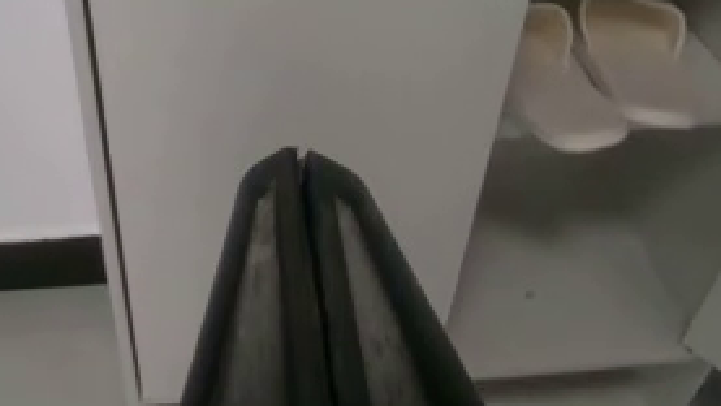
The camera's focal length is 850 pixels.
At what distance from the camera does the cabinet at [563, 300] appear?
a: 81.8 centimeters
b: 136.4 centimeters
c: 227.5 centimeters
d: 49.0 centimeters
a
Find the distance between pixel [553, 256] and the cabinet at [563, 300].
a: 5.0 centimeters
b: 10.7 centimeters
a
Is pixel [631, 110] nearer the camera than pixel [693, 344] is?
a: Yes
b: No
a
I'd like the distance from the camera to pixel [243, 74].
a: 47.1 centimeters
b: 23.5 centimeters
a
